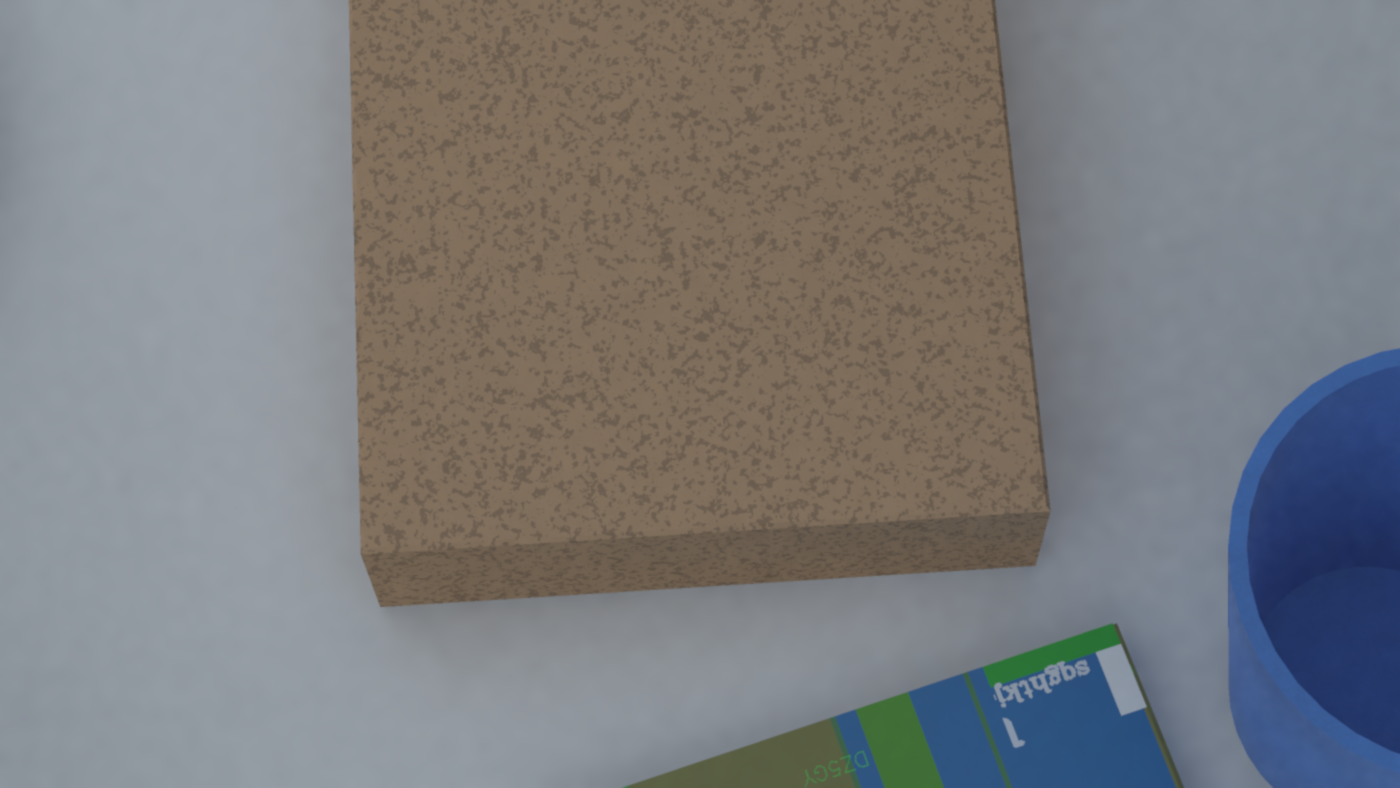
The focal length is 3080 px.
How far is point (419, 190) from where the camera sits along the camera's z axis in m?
0.577

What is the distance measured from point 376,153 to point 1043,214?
132mm

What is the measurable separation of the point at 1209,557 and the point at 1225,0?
0.120 meters

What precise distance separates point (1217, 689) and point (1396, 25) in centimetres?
14.6

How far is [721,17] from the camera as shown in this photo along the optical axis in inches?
23.20

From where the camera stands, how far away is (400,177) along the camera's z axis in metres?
0.578

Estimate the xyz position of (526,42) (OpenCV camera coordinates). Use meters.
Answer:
(-0.033, -0.067, 0.588)

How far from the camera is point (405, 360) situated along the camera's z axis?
0.564 m

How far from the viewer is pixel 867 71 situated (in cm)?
58.5

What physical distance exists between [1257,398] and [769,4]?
121 mm

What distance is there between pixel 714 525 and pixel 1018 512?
0.055 metres

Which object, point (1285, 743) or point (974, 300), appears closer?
point (1285, 743)

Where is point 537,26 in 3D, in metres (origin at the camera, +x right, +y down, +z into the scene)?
(-0.031, -0.070, 0.589)

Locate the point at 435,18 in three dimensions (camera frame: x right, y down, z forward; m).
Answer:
(-0.051, -0.072, 0.590)

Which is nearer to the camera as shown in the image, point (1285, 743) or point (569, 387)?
point (1285, 743)

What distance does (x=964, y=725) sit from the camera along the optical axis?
0.561 metres

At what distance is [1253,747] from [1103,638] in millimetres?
34

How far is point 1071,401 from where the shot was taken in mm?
595

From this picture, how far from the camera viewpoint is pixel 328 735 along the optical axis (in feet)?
1.879

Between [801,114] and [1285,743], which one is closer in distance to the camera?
[1285,743]

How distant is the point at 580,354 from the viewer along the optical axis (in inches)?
22.22
